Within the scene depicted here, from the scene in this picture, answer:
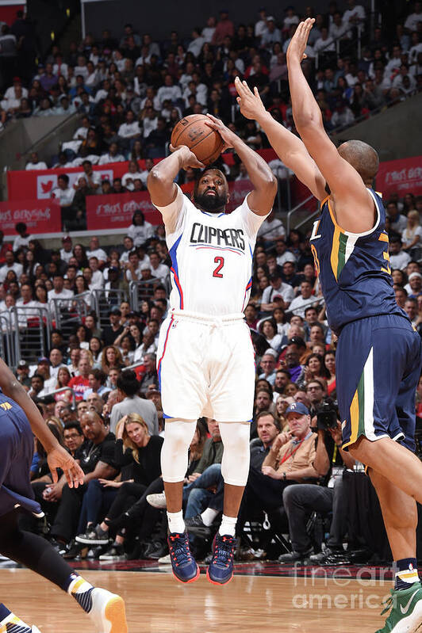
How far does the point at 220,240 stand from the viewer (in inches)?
209

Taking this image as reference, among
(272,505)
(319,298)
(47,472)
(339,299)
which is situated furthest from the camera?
(319,298)

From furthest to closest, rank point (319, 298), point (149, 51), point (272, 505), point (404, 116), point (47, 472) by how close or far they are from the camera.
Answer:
point (149, 51), point (404, 116), point (319, 298), point (47, 472), point (272, 505)

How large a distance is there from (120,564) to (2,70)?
19631 mm

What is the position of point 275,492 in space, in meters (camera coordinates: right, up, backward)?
(0.62, -1.70, -8.33)

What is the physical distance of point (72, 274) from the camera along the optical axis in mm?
17062

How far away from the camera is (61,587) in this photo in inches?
165

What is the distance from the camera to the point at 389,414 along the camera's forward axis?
13.6 ft

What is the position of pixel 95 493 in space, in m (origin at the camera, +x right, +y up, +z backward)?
(-1.26, -1.93, -9.44)

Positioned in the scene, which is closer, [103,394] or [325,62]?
[103,394]

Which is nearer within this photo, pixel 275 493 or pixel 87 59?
pixel 275 493

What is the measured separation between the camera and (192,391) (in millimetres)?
5152

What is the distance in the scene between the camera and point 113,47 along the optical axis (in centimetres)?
2391

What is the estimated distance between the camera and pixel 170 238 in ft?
17.5

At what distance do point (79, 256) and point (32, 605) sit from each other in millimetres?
11984

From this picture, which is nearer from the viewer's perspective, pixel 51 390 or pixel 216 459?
pixel 216 459

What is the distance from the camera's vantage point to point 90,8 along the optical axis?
2602 cm

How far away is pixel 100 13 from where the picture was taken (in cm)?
2584

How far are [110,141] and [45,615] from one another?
647 inches

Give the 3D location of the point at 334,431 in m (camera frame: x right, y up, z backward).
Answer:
(1.14, -1.06, -7.96)

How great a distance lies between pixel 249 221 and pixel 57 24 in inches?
895

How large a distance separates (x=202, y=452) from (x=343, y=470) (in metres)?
1.88

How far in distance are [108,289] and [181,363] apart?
10.8 m
